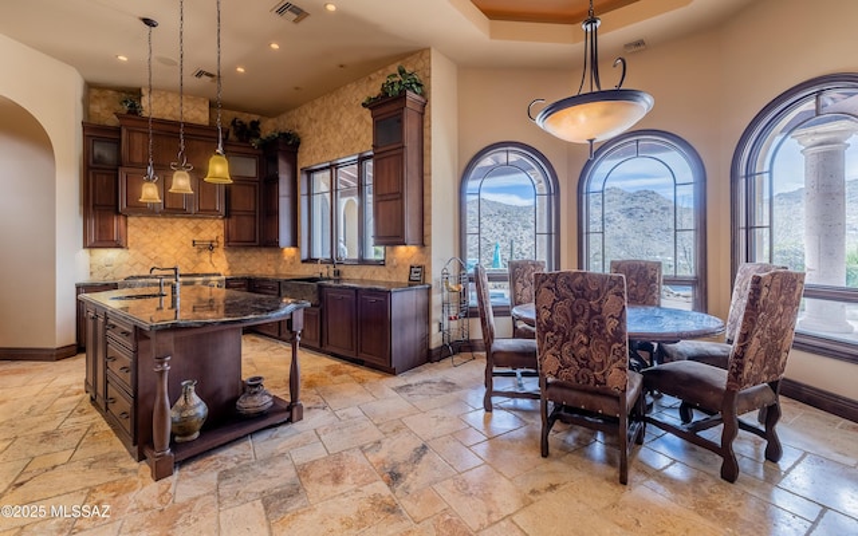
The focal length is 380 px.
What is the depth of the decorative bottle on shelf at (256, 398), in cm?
278.9
